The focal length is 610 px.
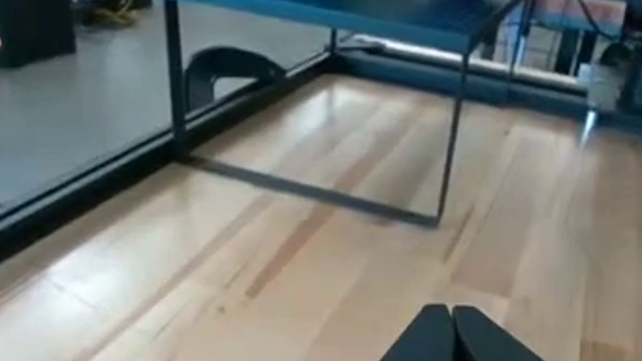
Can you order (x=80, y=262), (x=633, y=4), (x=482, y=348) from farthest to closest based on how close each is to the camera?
1. (x=633, y=4)
2. (x=80, y=262)
3. (x=482, y=348)

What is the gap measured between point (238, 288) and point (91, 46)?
12.276 feet

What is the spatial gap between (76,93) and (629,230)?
9.863 ft

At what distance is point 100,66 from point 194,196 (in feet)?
10.594

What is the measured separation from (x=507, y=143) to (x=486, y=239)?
0.624 ft

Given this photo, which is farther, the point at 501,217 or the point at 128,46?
the point at 128,46

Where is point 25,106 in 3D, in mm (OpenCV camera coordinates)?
(-1277, -316, 2895)

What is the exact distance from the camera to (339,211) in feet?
1.452

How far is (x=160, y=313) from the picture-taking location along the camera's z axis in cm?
33.3

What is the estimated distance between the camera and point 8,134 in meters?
2.619

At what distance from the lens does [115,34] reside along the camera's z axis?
4.021 meters

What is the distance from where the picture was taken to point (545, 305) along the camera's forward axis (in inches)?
13.76

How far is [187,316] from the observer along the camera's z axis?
0.331 meters

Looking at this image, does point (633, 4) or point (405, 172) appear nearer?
point (405, 172)

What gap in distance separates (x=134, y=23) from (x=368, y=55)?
383.4 centimetres

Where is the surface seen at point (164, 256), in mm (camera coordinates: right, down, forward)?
(-93, 47, 383)

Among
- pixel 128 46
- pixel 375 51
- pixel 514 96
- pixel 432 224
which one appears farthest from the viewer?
pixel 128 46

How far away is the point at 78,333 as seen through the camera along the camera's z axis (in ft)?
1.035

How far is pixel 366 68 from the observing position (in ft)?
2.442

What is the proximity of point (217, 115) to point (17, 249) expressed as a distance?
216 mm

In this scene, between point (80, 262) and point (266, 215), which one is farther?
point (266, 215)

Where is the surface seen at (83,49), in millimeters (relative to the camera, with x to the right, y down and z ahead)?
(-1310, -723, 3697)

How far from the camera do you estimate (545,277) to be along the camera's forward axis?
1.237ft
